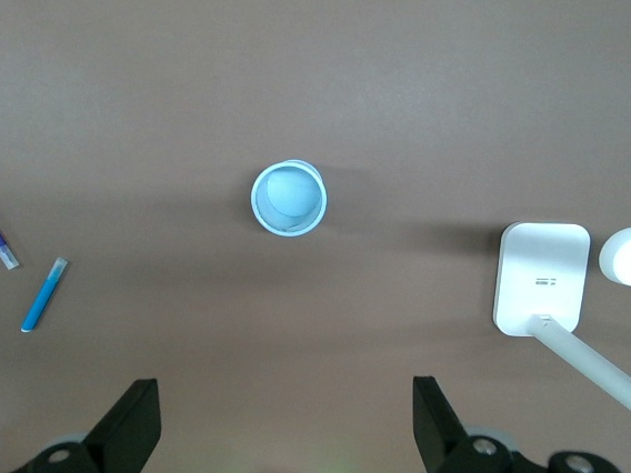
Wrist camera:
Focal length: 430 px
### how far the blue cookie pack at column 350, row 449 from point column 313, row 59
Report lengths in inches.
not in view

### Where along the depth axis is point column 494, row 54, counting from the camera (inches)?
21.9

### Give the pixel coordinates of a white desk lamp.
column 542, row 277

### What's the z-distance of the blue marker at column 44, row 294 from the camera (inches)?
25.2

